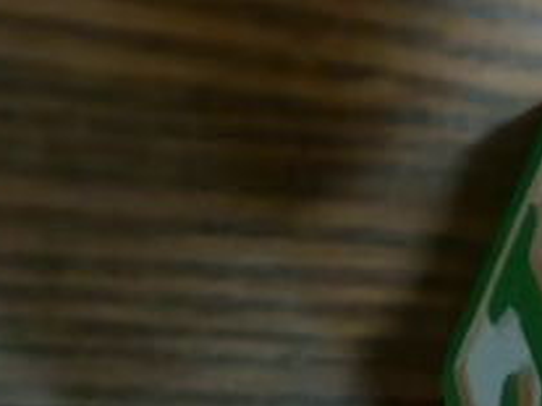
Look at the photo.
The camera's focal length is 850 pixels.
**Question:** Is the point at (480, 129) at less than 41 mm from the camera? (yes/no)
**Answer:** No

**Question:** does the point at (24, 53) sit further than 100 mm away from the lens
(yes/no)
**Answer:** No

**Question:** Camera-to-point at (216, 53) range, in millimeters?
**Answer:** 70

